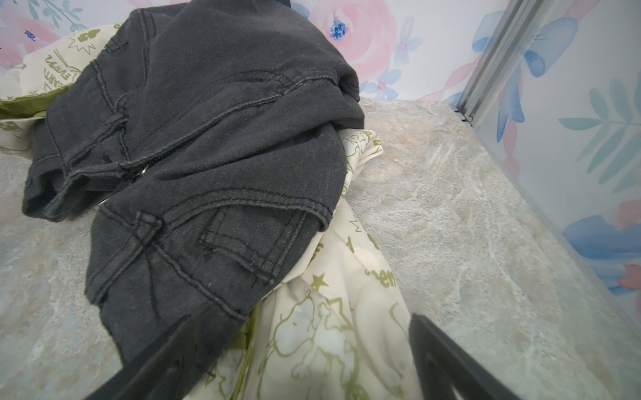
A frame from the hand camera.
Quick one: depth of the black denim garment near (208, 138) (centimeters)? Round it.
14 cm
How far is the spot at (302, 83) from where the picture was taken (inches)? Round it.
6 in
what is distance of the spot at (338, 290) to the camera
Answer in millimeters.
115 mm
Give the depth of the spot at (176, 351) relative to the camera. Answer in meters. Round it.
0.08 m
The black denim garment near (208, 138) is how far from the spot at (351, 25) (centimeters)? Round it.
33 cm
